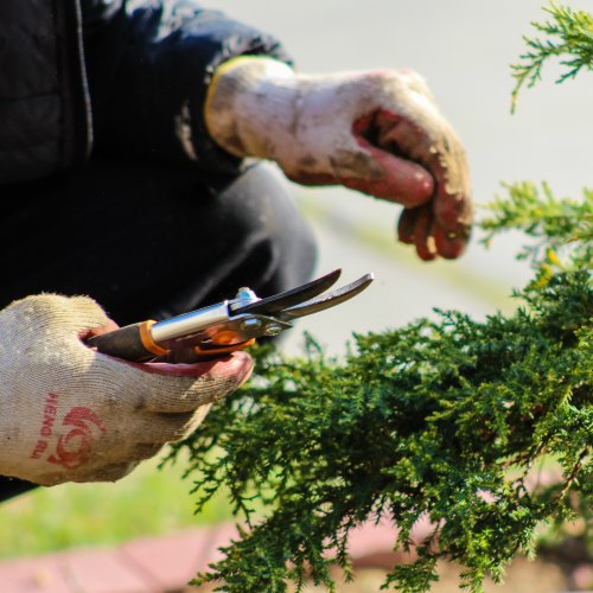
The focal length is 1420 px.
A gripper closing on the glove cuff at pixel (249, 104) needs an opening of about 65mm.
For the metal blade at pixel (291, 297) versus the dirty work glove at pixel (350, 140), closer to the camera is the metal blade.
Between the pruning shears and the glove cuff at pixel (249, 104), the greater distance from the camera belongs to the glove cuff.
